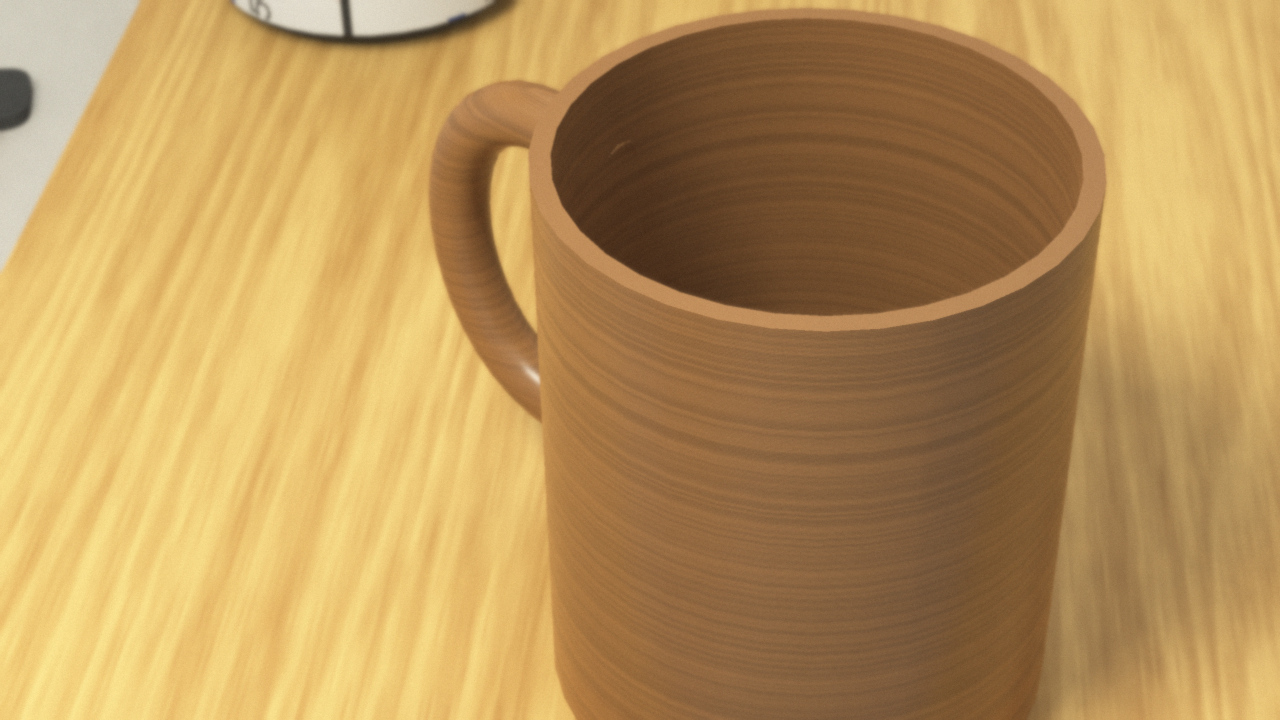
The actual distance between the surface at (1059, 212) and the mug @ (790, 438) is close to 2 inches.
The depth of the surface at (1059, 212) is 13 inches.
The distance between the camera and the surface at (33, 270) comes out to 18 inches.
Measured from the camera, the surface at (1015, 401) is 12 inches away.
From the lens, the mug @ (790, 438) is about 12 inches away.
The surface at (258, 665) has a depth from the camera of 14 inches.
The surface at (739, 403) sits 11 inches from the camera.
